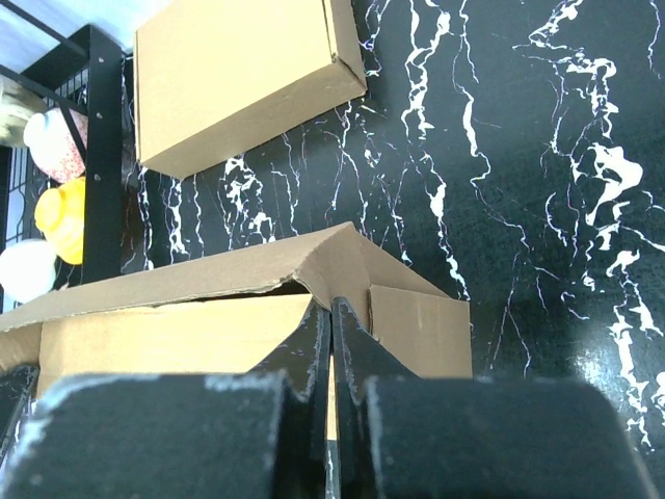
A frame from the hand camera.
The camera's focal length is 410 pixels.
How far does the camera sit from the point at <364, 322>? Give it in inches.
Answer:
6.4in.
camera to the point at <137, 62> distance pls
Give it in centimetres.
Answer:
48.1cm.
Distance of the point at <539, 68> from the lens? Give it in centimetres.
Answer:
31.3cm.
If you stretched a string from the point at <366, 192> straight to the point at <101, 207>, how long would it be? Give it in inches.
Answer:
13.8in.
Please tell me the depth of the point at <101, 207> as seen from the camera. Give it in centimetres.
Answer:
50.9cm.
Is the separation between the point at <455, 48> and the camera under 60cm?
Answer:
Yes.
